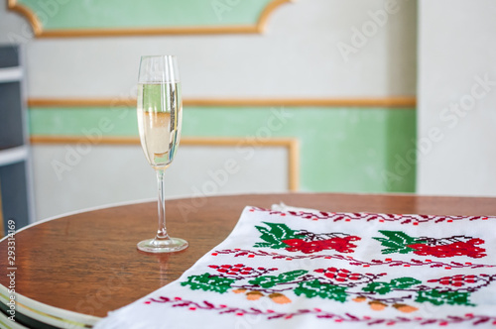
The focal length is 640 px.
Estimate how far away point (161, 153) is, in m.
0.831
